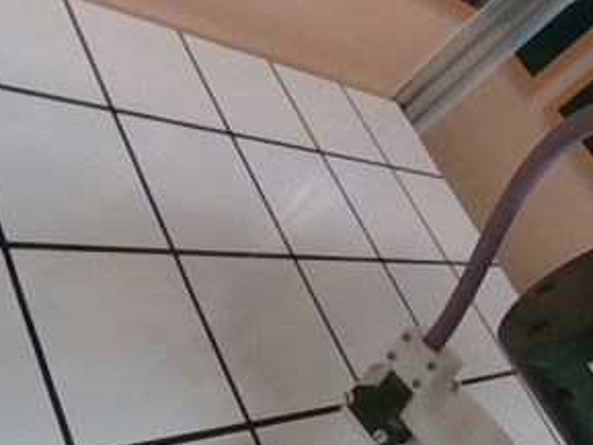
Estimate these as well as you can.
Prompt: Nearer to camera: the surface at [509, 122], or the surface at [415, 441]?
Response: the surface at [415, 441]

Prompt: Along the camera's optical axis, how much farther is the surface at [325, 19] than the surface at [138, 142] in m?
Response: 0.242 meters

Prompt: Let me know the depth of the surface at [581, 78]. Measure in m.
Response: 0.778 meters

